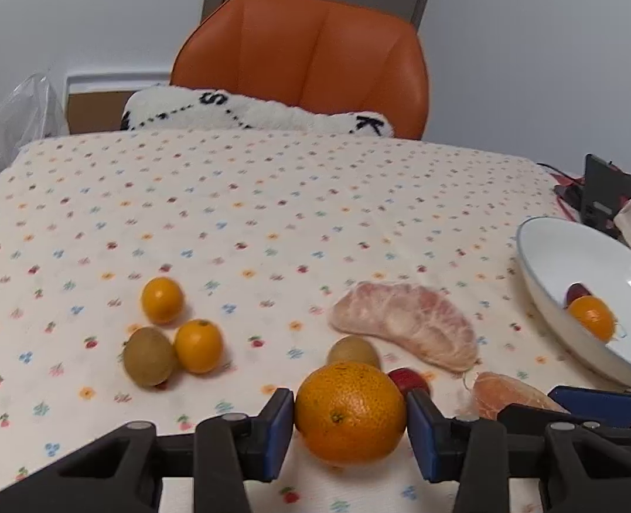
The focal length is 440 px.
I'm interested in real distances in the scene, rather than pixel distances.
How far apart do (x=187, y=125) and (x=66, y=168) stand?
367 mm

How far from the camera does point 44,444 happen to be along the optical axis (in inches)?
5.98

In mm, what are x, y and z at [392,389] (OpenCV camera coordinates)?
(27, 46, 146)

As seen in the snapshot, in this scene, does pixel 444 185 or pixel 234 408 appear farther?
pixel 444 185

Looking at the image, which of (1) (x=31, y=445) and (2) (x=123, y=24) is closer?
(1) (x=31, y=445)

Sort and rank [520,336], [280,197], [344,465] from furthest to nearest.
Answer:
[280,197] → [520,336] → [344,465]

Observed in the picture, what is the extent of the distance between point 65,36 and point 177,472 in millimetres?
1707

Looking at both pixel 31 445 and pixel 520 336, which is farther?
pixel 520 336

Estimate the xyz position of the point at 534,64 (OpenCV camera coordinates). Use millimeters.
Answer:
(663, -618, 1148)

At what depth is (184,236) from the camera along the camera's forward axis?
11.63 inches

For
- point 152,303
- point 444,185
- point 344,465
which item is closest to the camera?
point 344,465

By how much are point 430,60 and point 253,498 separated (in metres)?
1.80

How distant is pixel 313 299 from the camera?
26.6 centimetres

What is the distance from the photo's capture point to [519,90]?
121.7 centimetres

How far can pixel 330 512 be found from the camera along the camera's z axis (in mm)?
157

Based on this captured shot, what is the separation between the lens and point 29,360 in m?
0.18

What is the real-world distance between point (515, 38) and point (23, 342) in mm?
1500

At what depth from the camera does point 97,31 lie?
4.280ft

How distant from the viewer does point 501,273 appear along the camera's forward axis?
1.104 feet

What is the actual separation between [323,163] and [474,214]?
16.1 cm

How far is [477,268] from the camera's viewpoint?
0.33 metres

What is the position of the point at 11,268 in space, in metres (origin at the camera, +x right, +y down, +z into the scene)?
(-0.199, 0.003, 0.234)

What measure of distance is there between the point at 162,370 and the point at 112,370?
0.03 meters
